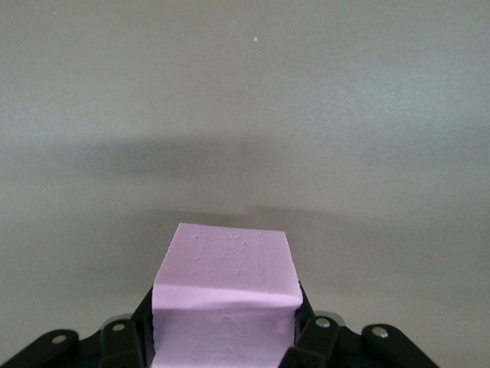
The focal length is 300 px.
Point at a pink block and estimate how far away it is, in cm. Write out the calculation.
Location: (227, 291)
Edges: (152, 295), (301, 295)
Apparent size = 301 - 152 = 149 px
Real size ~ 6.1 cm
Depth = focal length * real size / apparent size = 300 * 6.1 / 149 = 12.3 cm
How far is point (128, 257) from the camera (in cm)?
24.5
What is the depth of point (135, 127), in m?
0.227
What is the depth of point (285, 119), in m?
0.221
